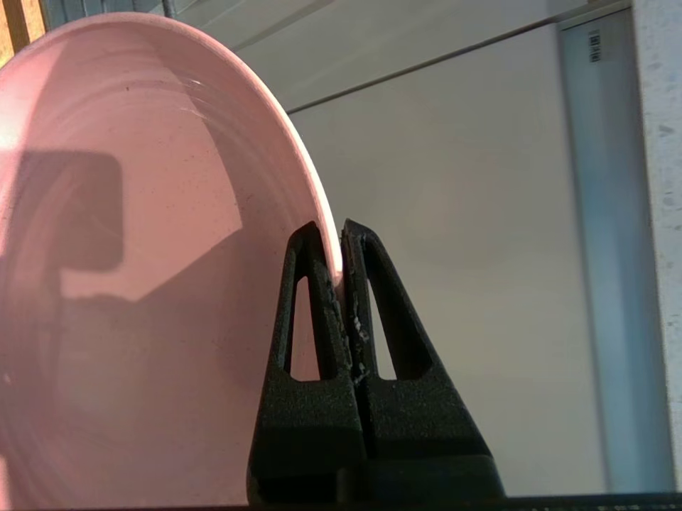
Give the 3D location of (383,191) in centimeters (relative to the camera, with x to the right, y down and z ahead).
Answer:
(3.0, -4.7, 34.1)

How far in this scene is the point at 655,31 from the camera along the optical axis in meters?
0.22

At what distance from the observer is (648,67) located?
228 mm

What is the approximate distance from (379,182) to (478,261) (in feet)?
0.29

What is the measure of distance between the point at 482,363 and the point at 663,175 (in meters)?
0.16

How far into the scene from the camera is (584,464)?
300mm

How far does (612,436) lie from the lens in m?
0.29

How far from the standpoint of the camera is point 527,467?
32.0 cm

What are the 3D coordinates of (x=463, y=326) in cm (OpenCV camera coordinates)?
(8.4, 4.9, 32.6)

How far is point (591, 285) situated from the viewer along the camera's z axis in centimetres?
28.1

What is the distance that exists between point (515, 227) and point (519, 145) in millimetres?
50

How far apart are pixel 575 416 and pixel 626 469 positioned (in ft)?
0.15

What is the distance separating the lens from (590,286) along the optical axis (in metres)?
0.28

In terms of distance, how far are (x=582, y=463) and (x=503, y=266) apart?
5.29 inches

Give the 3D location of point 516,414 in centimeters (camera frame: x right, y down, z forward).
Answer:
(11.7, 10.7, 31.7)

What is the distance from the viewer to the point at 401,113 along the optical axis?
321 mm

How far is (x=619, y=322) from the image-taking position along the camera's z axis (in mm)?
283

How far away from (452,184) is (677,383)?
0.16 metres
